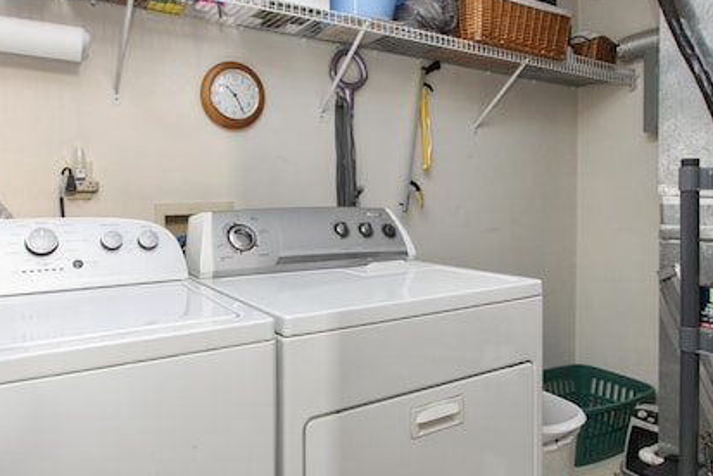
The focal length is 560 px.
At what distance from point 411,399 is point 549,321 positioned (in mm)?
2096

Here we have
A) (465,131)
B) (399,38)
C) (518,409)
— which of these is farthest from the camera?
(465,131)

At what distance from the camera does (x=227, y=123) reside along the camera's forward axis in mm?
2003

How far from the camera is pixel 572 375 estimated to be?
3.11m

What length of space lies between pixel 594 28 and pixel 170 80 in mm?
2338

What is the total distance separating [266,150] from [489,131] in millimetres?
1215

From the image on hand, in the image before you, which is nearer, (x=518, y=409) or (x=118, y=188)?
(x=518, y=409)

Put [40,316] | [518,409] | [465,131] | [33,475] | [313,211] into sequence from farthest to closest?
[465,131]
[313,211]
[518,409]
[40,316]
[33,475]

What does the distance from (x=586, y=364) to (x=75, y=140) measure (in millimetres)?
2762

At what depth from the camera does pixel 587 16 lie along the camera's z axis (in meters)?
3.11

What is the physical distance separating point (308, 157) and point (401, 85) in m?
0.58

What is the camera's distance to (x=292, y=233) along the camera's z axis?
1.62m

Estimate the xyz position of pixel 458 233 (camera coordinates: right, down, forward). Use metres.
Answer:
(0.48, -0.02, 2.68)

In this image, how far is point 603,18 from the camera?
9.95 ft

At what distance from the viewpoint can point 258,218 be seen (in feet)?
5.27

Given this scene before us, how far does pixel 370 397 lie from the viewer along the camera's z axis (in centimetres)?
112

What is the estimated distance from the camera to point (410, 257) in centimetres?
183

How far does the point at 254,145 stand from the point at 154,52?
0.46 m

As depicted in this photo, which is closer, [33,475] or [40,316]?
[33,475]

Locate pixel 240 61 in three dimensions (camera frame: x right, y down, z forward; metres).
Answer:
(-0.42, -0.65, 2.04)

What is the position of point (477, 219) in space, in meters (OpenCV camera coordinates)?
(0.59, -0.09, 2.75)

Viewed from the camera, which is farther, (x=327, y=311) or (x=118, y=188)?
(x=118, y=188)

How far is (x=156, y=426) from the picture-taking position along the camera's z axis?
2.95 ft
